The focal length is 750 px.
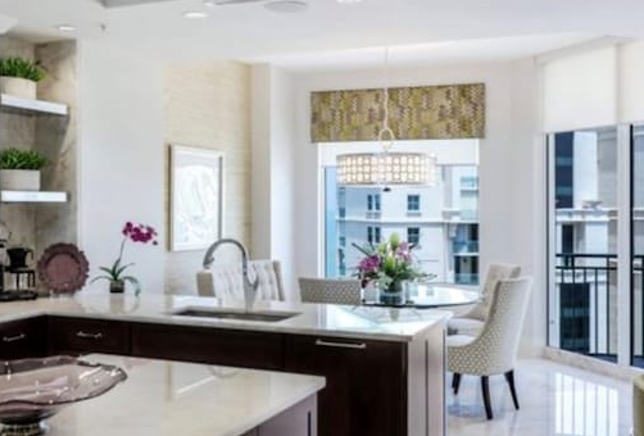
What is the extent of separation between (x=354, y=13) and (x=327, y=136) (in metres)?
3.89

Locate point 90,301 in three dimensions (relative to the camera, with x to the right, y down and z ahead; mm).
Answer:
(-1389, 504, 4438)

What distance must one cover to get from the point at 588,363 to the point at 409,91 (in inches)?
125

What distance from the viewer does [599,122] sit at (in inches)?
267

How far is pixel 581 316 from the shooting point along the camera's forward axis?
7276 mm

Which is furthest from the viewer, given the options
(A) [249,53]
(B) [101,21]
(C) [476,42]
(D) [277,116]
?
(D) [277,116]

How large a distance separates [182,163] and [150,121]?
842 millimetres

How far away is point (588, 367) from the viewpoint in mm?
6927

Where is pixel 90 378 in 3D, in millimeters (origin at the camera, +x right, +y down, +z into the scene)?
(-613, 426, 1958)

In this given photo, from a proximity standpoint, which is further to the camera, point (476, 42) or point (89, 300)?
point (476, 42)

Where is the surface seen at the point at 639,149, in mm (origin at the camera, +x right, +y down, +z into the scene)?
(2752, -595, 6600)

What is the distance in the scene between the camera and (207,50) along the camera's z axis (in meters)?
5.29

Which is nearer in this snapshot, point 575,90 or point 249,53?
point 249,53

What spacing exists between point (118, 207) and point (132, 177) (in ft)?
0.90

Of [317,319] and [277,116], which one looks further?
[277,116]

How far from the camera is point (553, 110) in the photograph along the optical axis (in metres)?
7.25

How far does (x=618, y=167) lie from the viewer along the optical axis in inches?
264

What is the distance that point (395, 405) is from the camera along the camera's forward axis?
3280 millimetres

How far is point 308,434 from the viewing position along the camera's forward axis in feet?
7.74

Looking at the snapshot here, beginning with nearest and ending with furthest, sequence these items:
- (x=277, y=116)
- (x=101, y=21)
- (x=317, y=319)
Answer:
(x=317, y=319) → (x=101, y=21) → (x=277, y=116)

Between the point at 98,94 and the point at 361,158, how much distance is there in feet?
7.44

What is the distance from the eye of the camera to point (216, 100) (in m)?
7.12

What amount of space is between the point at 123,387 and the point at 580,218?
5.87m
